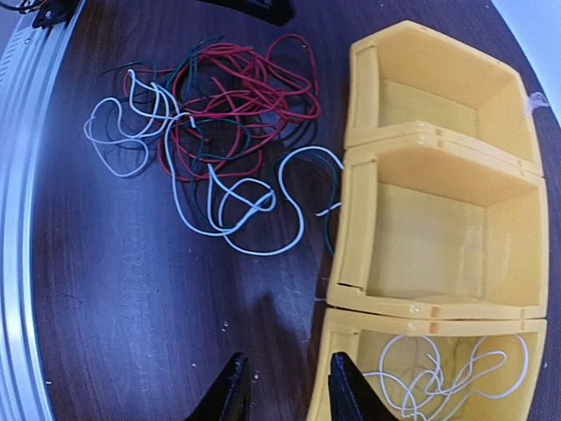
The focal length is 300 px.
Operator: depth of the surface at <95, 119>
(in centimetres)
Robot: 24.3cm.
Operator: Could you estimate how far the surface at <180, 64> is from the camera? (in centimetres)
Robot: 26.5cm.
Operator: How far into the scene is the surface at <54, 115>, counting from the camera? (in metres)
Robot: 0.239m.
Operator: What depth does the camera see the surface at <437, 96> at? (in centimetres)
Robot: 28.6cm.
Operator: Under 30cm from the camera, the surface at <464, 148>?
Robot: Yes.
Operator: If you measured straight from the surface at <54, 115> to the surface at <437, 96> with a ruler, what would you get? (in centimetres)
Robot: 41.8cm.
